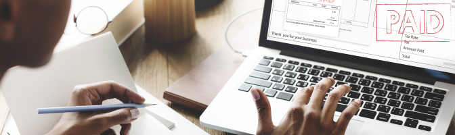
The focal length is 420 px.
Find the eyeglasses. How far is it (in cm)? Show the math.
Pixel: (91, 20)
Edge pixels: (65, 32), (107, 18)
Apparent size = sqrt((107 - 65)^2 + (32 - 18)^2) = 44 px
Physical size ≈ 7.8 cm
Distance = focal length * physical size / apparent size = 420 * 7.8 / 44 = 74.5 cm
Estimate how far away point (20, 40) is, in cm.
46.1
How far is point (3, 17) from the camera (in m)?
0.409
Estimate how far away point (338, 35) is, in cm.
64.4
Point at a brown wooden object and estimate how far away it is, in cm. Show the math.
Pixel: (204, 80)
Edge pixels: (175, 102), (239, 54)
Apparent size = sqrt((239 - 175)^2 + (102 - 54)^2) = 80 px
Physical size ≈ 13.2 cm
Distance = focal length * physical size / apparent size = 420 * 13.2 / 80 = 69.3 cm
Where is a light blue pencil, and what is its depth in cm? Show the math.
Pixel: (91, 107)
Edge pixels: (36, 111), (154, 104)
Apparent size = sqrt((154 - 36)^2 + (111 - 104)^2) = 118 px
Physical size ≈ 14.4 cm
Distance = focal length * physical size / apparent size = 420 * 14.4 / 118 = 51.3 cm
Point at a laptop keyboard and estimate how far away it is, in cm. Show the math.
Pixel: (360, 84)
Edge pixels: (250, 72), (437, 109)
Apparent size = sqrt((437 - 250)^2 + (109 - 72)^2) = 191 px
Physical size ≈ 27.9 cm
Distance = focal length * physical size / apparent size = 420 * 27.9 / 191 = 61.4 cm
